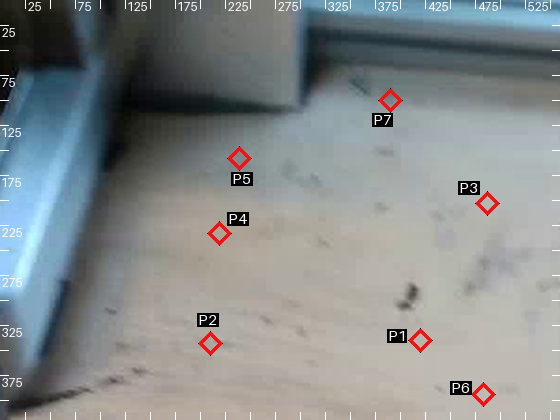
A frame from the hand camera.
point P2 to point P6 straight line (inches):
4.1
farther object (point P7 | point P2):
point P7
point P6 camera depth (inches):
16.4
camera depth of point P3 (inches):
18.8
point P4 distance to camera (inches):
18.5
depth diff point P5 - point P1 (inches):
2.6
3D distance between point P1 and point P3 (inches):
3.0
